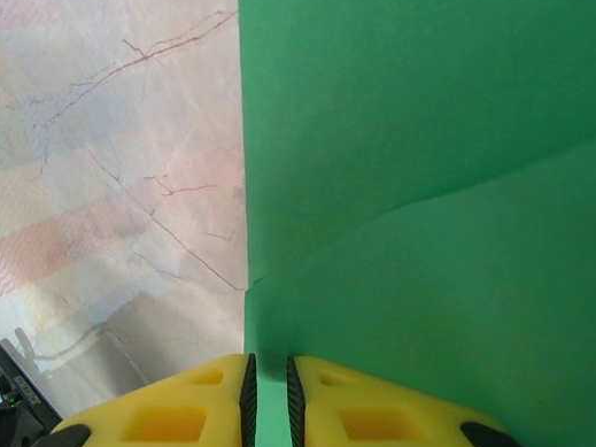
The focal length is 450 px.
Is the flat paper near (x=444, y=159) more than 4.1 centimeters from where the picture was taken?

yes

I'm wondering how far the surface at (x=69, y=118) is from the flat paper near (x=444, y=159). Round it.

It's about 11 centimeters.

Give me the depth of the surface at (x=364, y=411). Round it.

Close to 7 centimeters.

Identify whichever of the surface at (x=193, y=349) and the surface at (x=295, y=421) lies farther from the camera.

The surface at (x=193, y=349) is further.

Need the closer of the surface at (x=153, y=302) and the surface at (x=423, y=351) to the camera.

The surface at (x=423, y=351) is closest.

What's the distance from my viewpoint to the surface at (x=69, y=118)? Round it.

It's 12 centimeters away.

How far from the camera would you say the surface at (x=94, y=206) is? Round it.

Approximately 13 centimeters.

